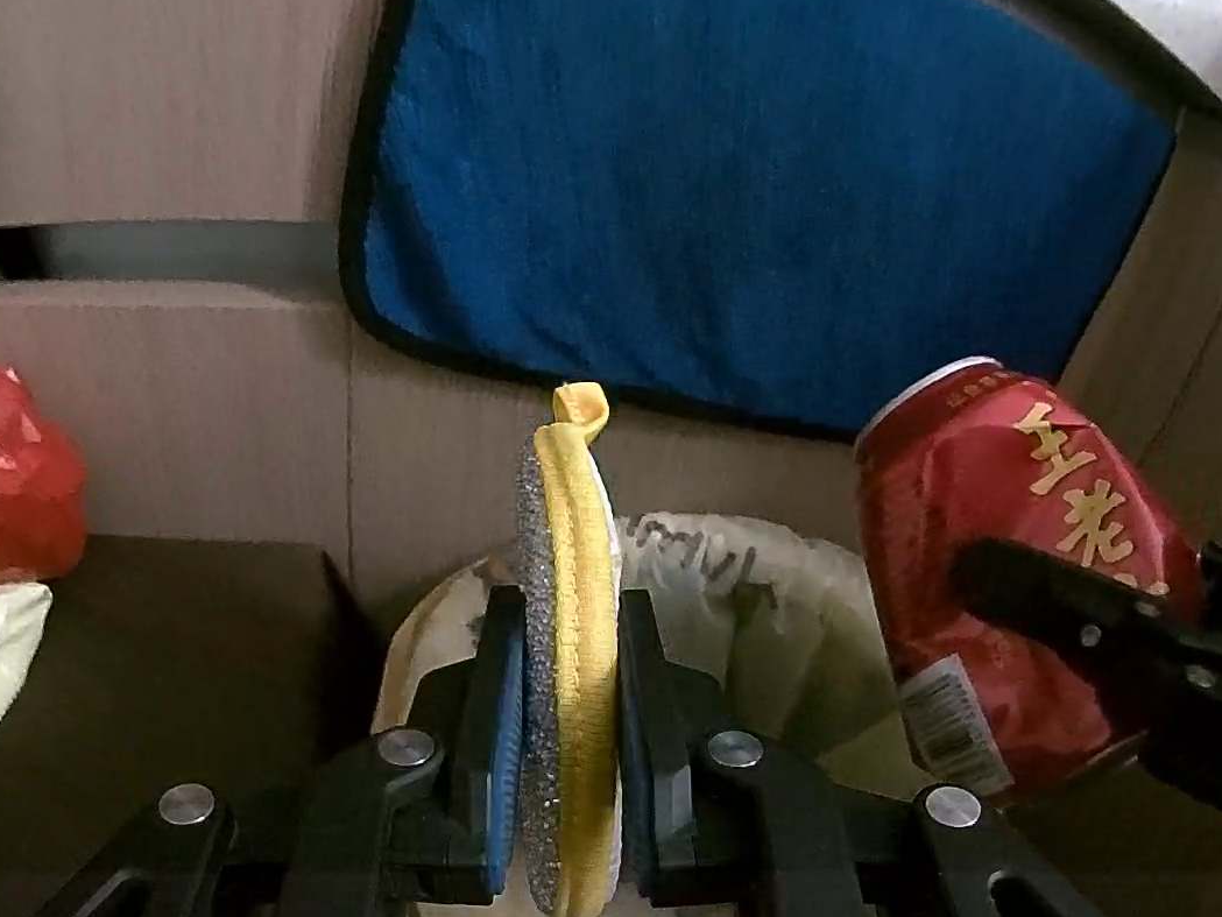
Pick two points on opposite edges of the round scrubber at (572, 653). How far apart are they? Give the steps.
Physical size ≈ 1.3 cm
Edges: (526, 654), (617, 653)
Apparent size = √((617 − 526)² + (654 − 653)²) = 91 px
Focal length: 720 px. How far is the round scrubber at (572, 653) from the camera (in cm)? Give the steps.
Depth = focal length × physical size ÷ apparent size = 720 × 1.3 ÷ 91 = 10.3 cm
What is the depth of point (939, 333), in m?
0.287
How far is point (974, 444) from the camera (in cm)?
14.7
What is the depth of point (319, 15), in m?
0.176
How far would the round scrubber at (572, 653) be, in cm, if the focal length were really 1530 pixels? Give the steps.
Depth = focal length × physical size ÷ apparent size = 1530 × 1.3 ÷ 91 = 21.9 cm
